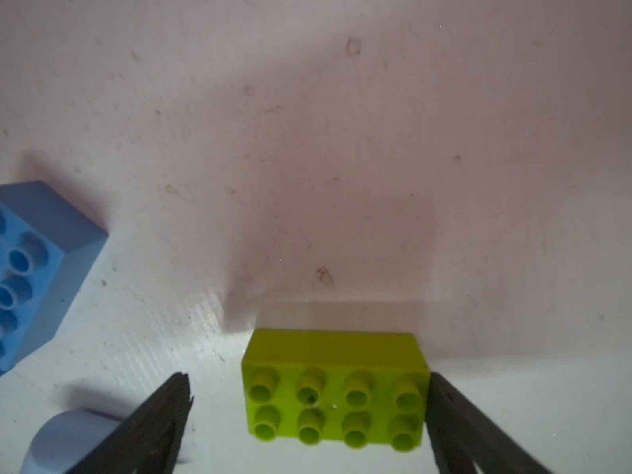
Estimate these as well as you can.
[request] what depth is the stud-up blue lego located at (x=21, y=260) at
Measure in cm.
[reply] 9.0
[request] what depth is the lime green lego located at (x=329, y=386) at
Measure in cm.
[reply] 9.0
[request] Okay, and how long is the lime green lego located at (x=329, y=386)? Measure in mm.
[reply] 61
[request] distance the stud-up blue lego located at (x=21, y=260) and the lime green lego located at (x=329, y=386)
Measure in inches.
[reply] 4.4
